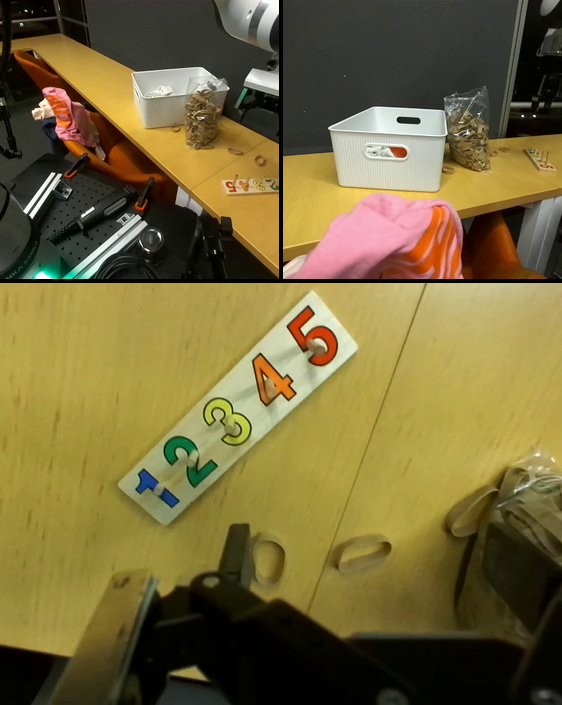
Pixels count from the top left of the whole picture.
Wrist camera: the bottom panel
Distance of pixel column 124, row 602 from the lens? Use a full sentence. Pixel column 124, row 602 is at a depth of 10.7 cm.
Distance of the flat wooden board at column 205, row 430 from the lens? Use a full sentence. The flat wooden board at column 205, row 430 is at a depth of 33.6 cm.
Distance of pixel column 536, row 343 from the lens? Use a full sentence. Pixel column 536, row 343 is at a depth of 32.5 cm.
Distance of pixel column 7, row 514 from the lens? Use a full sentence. Pixel column 7, row 514 is at a depth of 37.2 cm.
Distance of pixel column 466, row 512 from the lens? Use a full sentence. Pixel column 466, row 512 is at a depth of 37.0 cm.
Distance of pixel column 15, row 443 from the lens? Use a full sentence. Pixel column 15, row 443 is at a depth of 35.0 cm.
